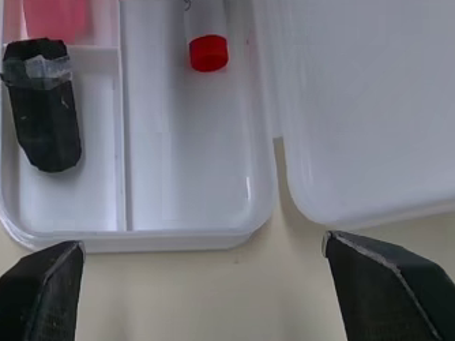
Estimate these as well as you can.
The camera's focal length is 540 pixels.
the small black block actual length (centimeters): 4
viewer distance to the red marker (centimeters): 19
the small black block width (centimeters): 2
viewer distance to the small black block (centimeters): 16
